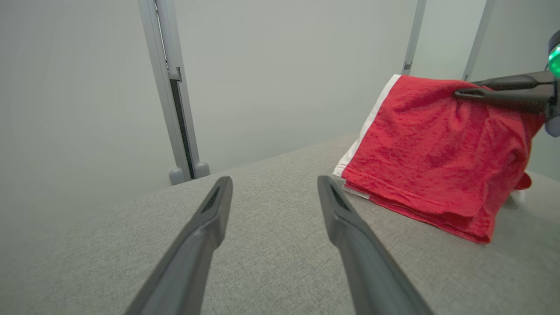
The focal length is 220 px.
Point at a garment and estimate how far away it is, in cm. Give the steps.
Pixel: (434, 161)
Edges: (408, 216), (469, 83)
Span in the image = √((469 − 408)² + (216 − 83)²) = 146 px
Actual span ≈ 16.7 cm
Distance from the camera = focal length × actual span / span in the image = 220 × 16.7 / 146 = 25.2 cm
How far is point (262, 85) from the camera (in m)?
0.653
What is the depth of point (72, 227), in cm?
24.3
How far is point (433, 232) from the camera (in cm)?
23.4
